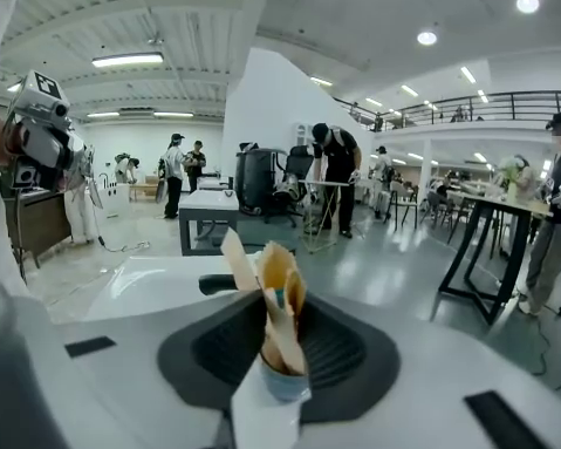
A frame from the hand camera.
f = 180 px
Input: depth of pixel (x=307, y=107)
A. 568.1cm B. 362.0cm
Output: B. 362.0cm
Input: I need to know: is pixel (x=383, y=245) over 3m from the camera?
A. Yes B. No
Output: B. No
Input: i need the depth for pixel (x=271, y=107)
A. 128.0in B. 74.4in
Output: A. 128.0in
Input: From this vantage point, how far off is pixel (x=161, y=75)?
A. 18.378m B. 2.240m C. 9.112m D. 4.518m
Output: B. 2.240m
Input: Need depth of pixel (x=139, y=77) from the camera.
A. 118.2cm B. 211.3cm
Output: B. 211.3cm
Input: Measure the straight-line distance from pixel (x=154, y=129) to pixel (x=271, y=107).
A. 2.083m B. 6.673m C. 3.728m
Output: C. 3.728m
